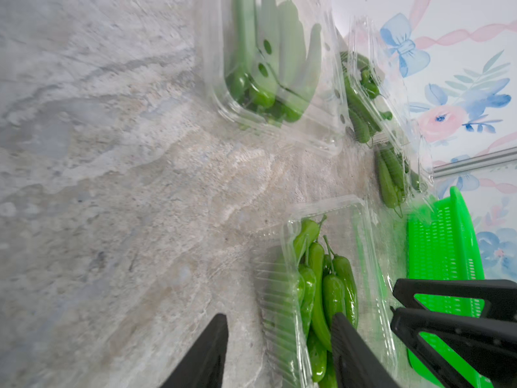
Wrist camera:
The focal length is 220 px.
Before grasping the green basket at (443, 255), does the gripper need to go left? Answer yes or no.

no

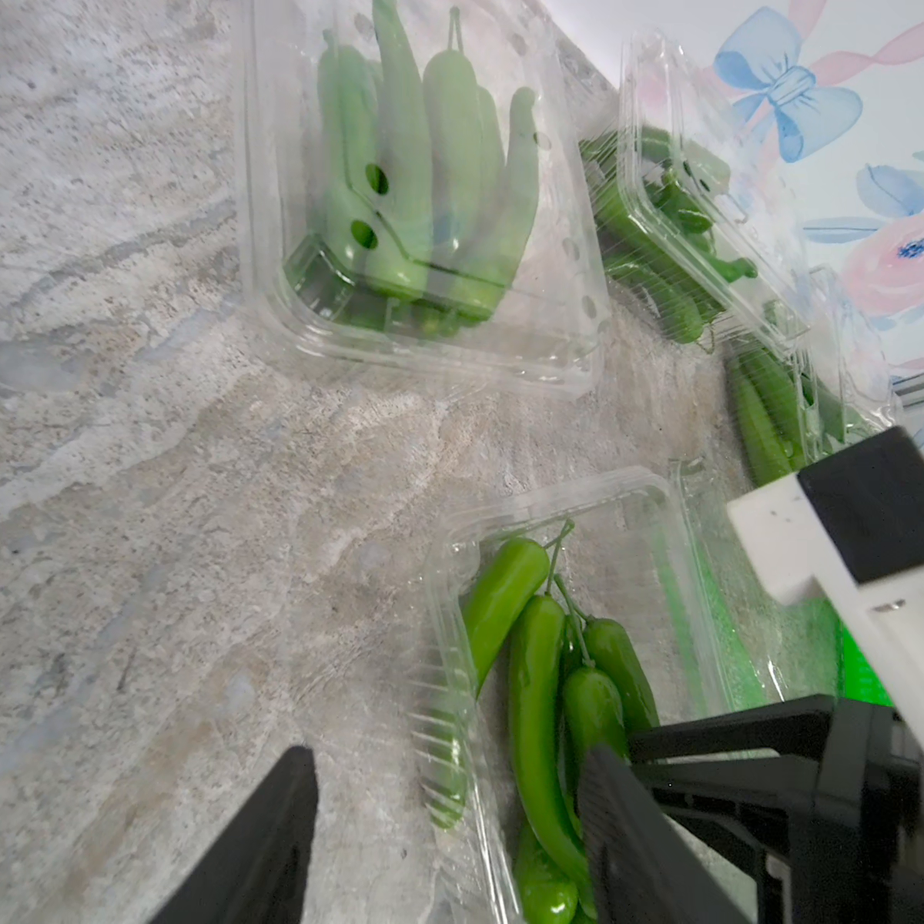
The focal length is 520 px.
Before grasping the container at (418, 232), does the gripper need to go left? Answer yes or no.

yes

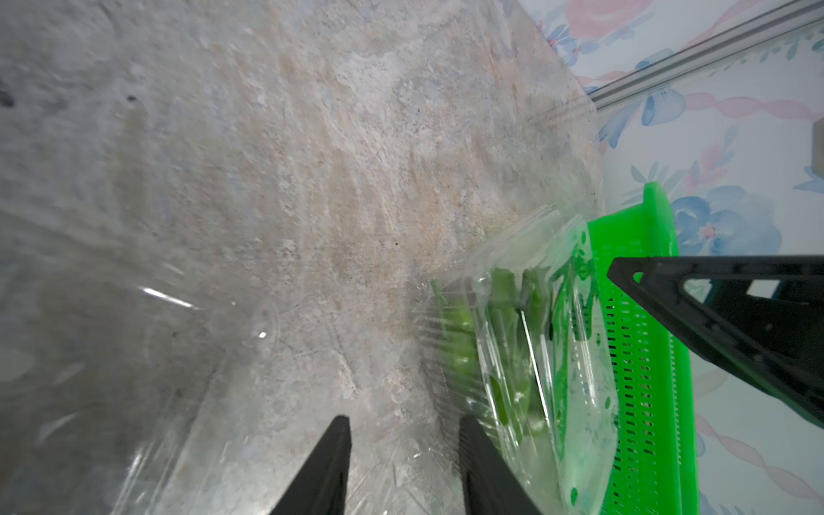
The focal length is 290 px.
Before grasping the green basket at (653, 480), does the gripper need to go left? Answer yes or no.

no

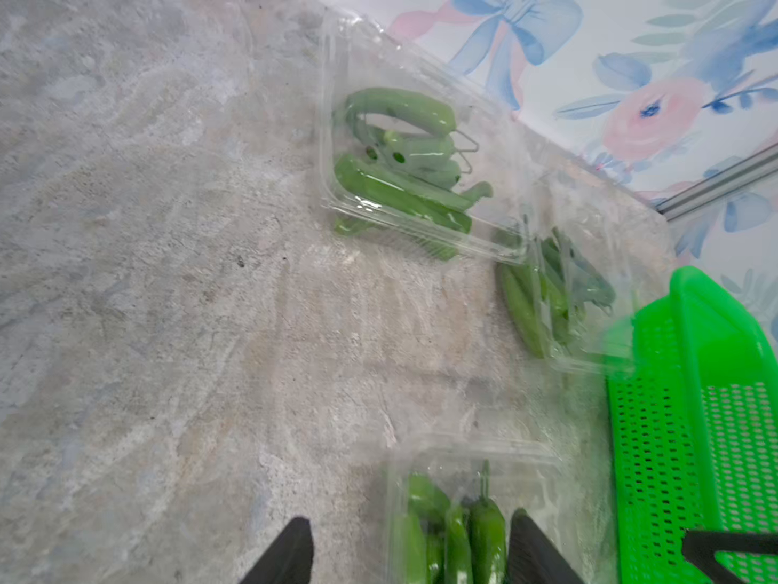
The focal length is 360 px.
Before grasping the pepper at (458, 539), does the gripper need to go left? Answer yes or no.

no

